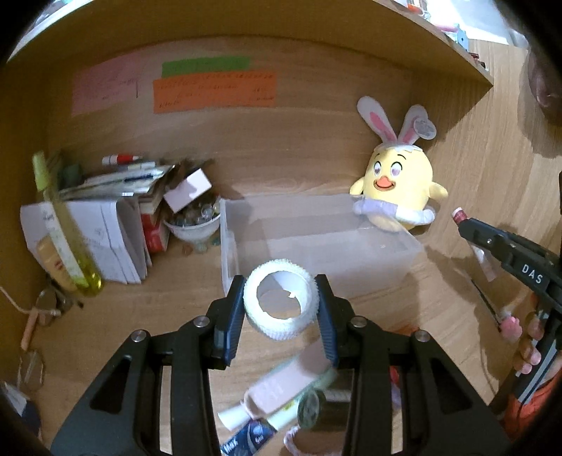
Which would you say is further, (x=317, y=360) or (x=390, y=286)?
(x=390, y=286)

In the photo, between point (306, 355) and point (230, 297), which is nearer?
point (230, 297)

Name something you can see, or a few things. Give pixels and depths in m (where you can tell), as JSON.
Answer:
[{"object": "white textured tape roll", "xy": [279, 303]}, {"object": "desk", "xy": [183, 309], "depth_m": 0.238}, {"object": "clear plastic bin", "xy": [404, 253]}]

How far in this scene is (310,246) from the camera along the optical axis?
361 mm

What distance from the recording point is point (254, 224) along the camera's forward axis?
13.60 inches

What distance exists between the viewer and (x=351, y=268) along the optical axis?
222mm

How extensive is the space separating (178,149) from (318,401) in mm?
393

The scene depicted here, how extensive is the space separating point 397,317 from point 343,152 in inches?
13.09

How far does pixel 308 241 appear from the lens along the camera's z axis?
371 millimetres

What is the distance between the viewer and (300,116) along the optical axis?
14.07 inches

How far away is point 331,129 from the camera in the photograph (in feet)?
1.268

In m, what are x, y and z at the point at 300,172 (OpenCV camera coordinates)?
(0.039, -0.109, 0.420)

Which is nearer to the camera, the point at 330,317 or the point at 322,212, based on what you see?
the point at 330,317

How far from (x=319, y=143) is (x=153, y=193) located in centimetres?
31.0

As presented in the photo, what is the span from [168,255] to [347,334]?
0.324 metres

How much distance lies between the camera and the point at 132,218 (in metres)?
0.238

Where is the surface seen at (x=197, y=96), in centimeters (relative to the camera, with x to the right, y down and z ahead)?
(-13.6, -21.3, 28.8)

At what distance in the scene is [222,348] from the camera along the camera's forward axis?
6.4 centimetres
